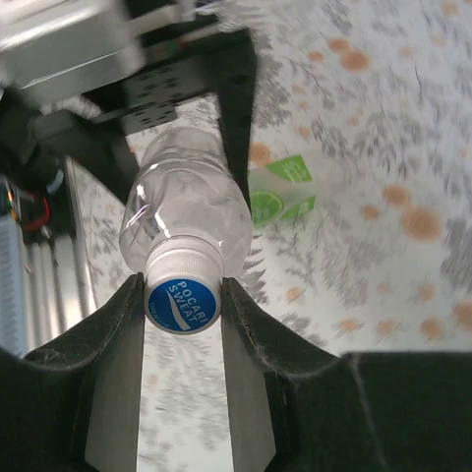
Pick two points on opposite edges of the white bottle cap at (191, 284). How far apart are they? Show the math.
Real size ≈ 2.7 cm
Edges: (145, 283), (221, 286)
Size in the image = √((221 − 145)² + (286 − 283)²) = 76 px
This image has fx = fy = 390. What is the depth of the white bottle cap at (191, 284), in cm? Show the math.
Distance = focal length × real size ÷ size in the image = 390 × 2.7 ÷ 76 = 13.9 cm
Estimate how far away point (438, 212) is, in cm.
43.0
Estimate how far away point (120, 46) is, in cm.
12.0
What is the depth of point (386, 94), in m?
0.51
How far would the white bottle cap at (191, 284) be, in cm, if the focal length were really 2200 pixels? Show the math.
Distance = focal length × real size ÷ size in the image = 2200 × 2.7 ÷ 76 = 78.2 cm
